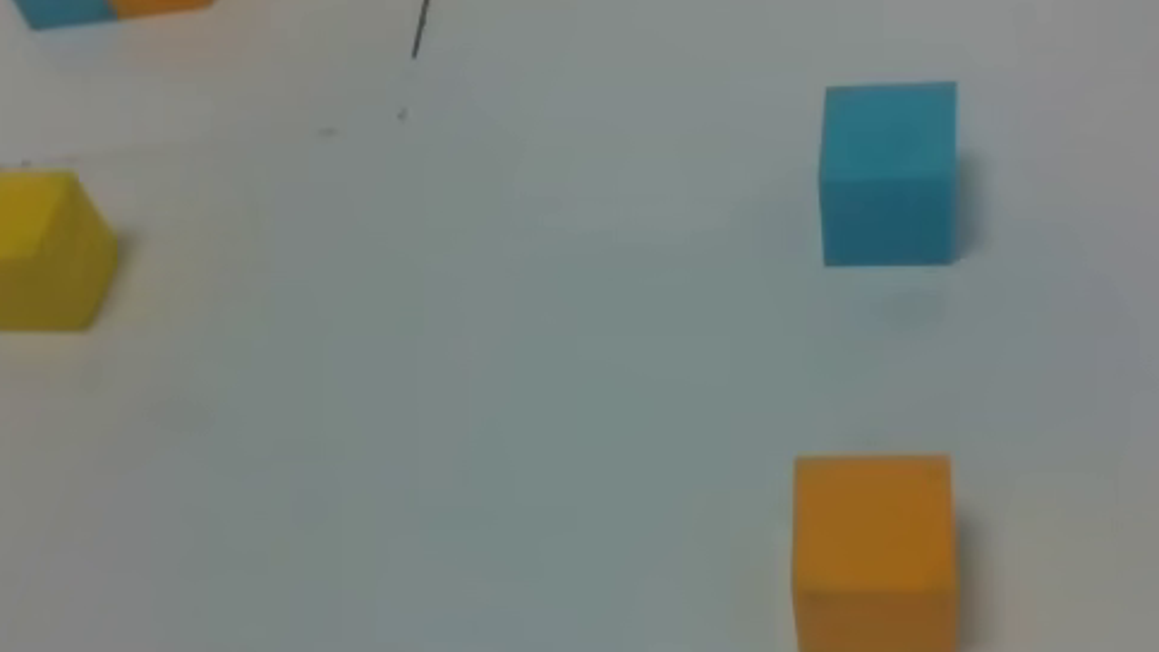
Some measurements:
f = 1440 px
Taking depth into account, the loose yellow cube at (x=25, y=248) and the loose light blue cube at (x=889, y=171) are 284 mm apart.
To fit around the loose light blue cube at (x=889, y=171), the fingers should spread 40 mm.
